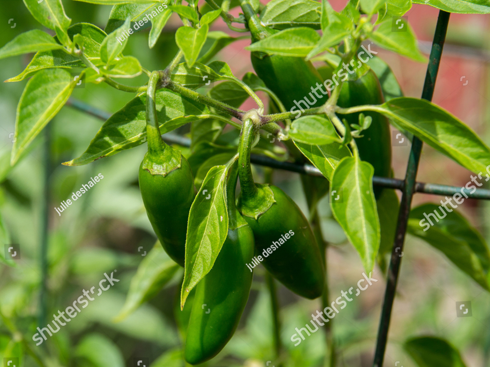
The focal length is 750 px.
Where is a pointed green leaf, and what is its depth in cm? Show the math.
Location: (136, 124)
Edge pixels: (64, 164), (198, 103)
Size in pixels = sqrt((198 - 64)**2 + (164 - 103)**2) = 147 px
True size ~ 6.6 cm
Depth = focal length * true size / size in pixels = 750 * 6.6 / 147 = 33.7 cm
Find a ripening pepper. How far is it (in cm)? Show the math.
Location: (221, 289)
Edge pixels: (201, 361), (235, 167)
Size in pixels = sqrt((235 - 201)**2 + (361 - 167)**2) = 197 px
True size ~ 9.0 cm
Depth = focal length * true size / size in pixels = 750 * 9.0 / 197 = 34.3 cm
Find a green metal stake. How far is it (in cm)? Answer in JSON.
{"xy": [408, 201], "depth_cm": 36.6}
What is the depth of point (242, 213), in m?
0.34
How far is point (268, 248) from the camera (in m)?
0.35
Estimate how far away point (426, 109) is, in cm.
32.2
